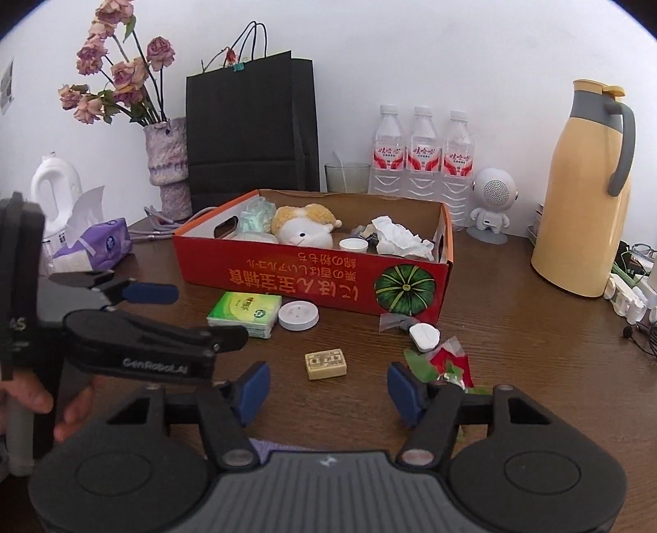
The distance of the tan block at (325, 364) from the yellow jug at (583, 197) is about 0.383 metres.
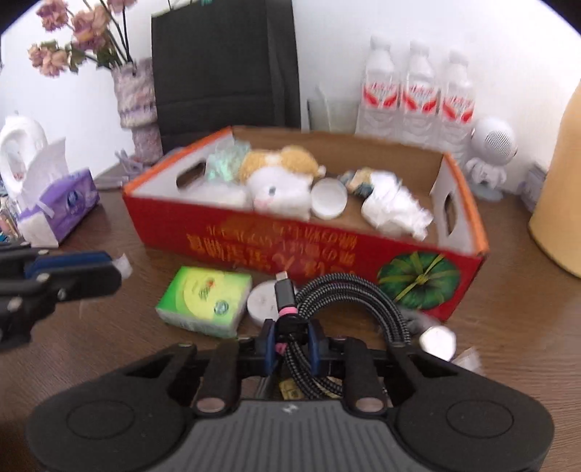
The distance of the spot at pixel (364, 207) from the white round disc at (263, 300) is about 0.149 metres.
